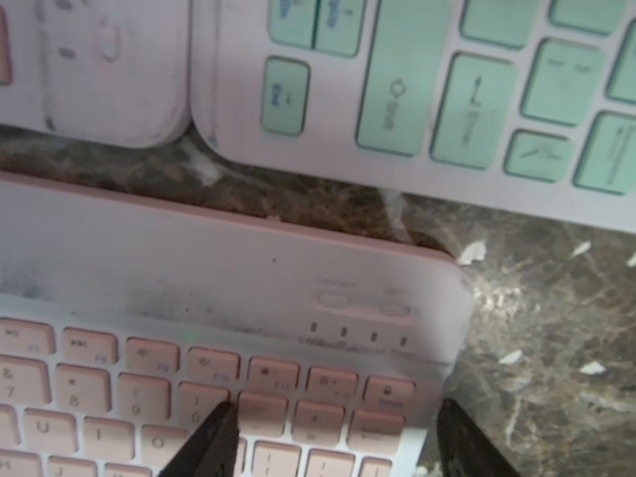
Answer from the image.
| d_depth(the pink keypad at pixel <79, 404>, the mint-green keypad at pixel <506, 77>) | 33 millimeters. |
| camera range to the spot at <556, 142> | 71 millimeters. |
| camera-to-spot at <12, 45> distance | 70 millimeters. |
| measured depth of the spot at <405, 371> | 92 millimeters. |
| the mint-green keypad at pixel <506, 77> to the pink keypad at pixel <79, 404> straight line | 137 millimeters. |
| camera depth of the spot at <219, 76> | 70 millimeters. |
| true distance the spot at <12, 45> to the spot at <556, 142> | 118 millimeters. |
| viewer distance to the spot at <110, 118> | 74 millimeters. |
